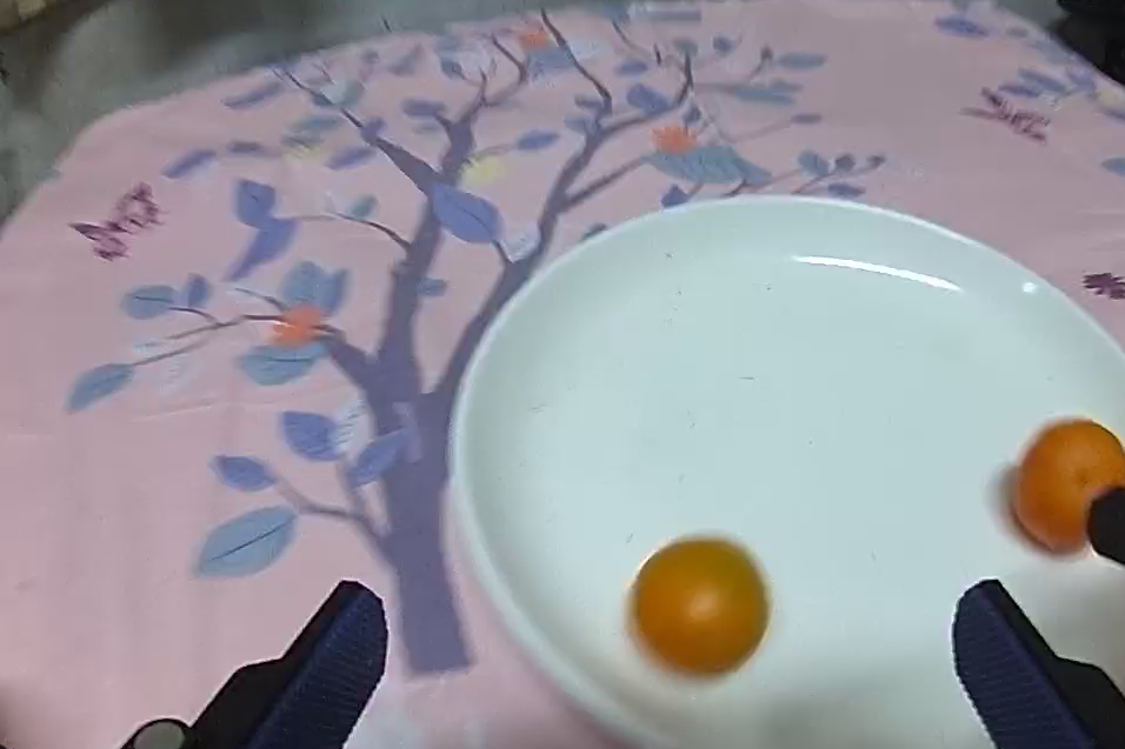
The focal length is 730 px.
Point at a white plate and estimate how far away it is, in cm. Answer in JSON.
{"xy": [797, 349], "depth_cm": 28.9}
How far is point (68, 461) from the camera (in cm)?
23.7
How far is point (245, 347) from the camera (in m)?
0.287
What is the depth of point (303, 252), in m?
0.328
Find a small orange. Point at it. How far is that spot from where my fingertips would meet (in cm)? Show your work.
Where the fingertips would meet: at (666, 581), depth ≈ 13.1 cm
Small orange: at (699, 604), depth ≈ 18.3 cm
Forward = object depth − fingertip depth = 18.3 − 13.1 = 5.2 cm
Right of the fingertips ≈ 0.9 cm
Down from the fingertips ≈ 2.0 cm
Distance = √(forward² + right² + down²) = √(5.2² + 0.9² + 2.0²) = 5.6 cm
